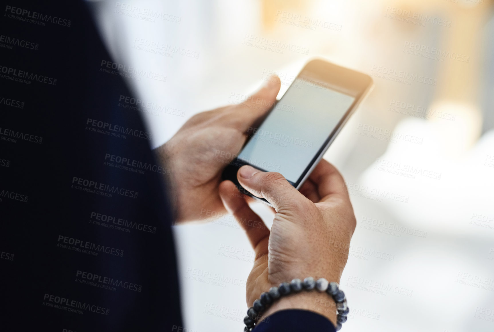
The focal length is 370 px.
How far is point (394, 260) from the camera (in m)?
0.290
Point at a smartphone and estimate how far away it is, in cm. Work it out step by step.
Pixel: (302, 123)
Edge pixels: (238, 188), (354, 71)
Size in pixels = √((354 - 238)² + (188 - 71)²) = 165 px
Physical size ≈ 12.5 cm
Distance = focal length · physical size / size in pixels = 370 · 12.5 / 165 = 28.0 cm
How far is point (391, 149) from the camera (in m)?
0.301
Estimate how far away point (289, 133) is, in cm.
27.9
